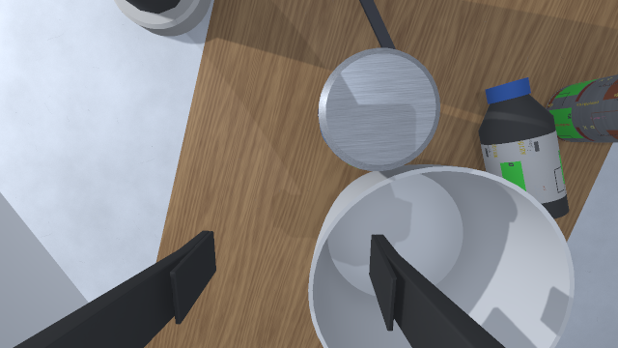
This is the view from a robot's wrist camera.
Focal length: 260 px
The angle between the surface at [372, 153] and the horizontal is 0°.
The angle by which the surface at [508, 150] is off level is 48°.
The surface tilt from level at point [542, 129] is 7°.
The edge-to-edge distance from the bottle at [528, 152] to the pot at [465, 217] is 1.8 centimeters.
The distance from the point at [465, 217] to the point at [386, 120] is 17.3 centimeters.
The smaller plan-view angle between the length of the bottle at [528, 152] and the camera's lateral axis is 74°.
